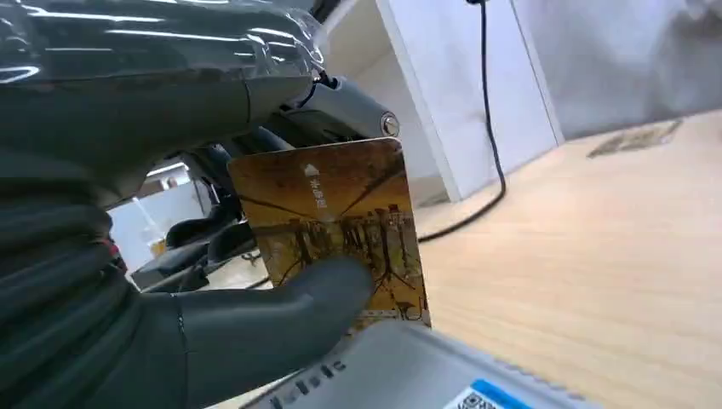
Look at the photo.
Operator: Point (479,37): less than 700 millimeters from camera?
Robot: Yes
